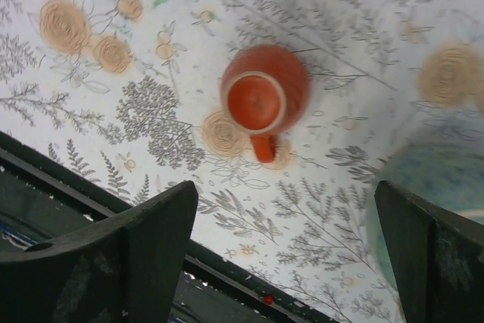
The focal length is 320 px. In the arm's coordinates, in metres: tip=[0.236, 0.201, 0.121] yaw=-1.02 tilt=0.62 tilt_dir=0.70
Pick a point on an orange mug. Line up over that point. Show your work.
Orange mug: pixel (265, 100)
Where the gripper would land: (302, 134)
Offset right in the image: about -0.019 m
Offset up in the image: about 0.034 m
Image right, in the arm's axes = (cos(yaw), sin(yaw)) = (cos(-1.02), sin(-1.02)) = (0.523, -0.852)
Image up, in the arm's axes = (-sin(yaw), cos(yaw)) = (0.852, 0.523)
Move = offset right * image right + offset up * image up = -0.019 * (0.523, -0.852) + 0.034 * (0.852, 0.523) = (0.019, 0.034) m
Goal = tip + move = (0.236, 0.201) + (0.019, 0.034) = (0.255, 0.235) m
Distance to move = sqrt(0.019^2 + 0.034^2) = 0.039 m
Lined up before moving (within 0.02 m)? 0.039 >= 0.02, so no
